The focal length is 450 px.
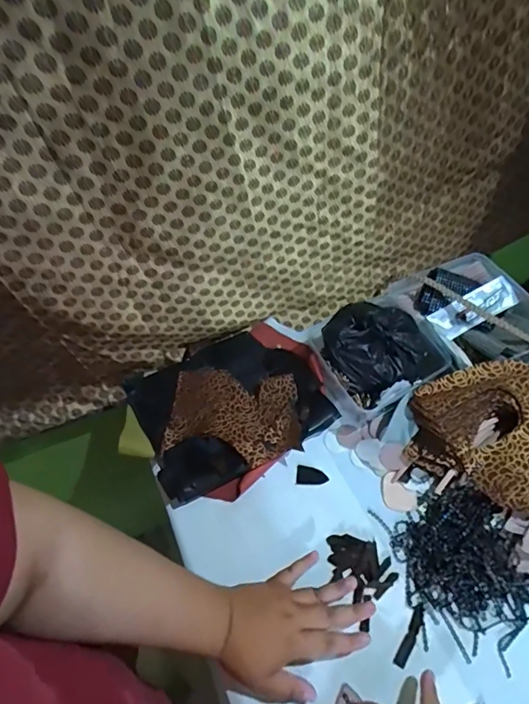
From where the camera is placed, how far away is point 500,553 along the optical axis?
0.53m

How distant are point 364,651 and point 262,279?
1.613 feet

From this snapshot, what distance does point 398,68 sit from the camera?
19.32 inches

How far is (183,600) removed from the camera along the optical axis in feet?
1.39

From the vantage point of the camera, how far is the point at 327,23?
42.9 cm

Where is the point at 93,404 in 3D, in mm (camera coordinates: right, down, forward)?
(-288, 88, 759)

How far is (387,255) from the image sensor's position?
0.75m

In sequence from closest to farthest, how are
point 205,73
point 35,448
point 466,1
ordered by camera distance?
point 205,73, point 466,1, point 35,448

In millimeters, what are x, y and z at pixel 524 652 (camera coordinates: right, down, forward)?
(282, 327, 491)

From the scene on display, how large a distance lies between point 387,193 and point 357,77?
18.1 centimetres

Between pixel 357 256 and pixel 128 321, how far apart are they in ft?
1.21

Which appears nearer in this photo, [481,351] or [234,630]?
[234,630]

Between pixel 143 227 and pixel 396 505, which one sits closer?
pixel 143 227

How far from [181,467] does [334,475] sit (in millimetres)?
206

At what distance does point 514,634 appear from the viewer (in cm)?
50.0

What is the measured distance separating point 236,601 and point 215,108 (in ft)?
1.68

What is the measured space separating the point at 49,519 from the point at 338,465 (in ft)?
1.25

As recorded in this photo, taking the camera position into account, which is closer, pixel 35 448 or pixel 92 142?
pixel 92 142

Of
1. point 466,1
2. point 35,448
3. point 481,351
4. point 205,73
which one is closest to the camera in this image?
point 205,73

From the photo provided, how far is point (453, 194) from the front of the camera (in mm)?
700

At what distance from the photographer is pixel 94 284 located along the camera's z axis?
0.55 metres

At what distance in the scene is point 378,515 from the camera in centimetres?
58.0

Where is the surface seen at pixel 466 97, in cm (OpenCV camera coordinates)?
(25.4, -32.1, 56.0)
